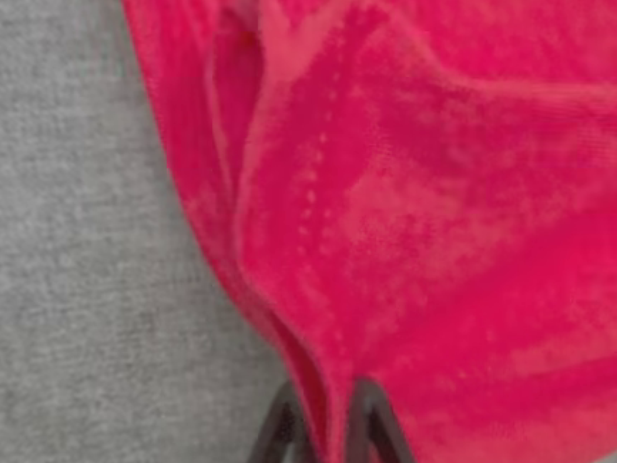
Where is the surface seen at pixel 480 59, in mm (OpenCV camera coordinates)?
(30, -30, 126)

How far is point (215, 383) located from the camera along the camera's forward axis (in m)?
0.108

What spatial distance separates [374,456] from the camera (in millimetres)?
87

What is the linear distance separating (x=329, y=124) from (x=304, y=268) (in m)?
0.023

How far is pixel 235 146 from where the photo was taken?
112 millimetres

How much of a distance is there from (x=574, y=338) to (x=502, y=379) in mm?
15

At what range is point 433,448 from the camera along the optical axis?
110 mm

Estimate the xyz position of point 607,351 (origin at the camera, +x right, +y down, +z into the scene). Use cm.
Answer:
(5.2, 2.0, 11.7)

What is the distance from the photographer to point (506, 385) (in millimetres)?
113

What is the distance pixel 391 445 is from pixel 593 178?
6.2cm

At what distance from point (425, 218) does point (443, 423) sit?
0.034 meters

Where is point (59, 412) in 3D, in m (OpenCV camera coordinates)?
(-0.037, 0.027, 0.104)

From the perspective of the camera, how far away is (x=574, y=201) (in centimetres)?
11.8

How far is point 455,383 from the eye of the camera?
0.112 m

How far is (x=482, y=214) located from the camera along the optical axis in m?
0.116

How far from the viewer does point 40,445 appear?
4.06 inches

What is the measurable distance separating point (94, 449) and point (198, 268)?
3.2 centimetres
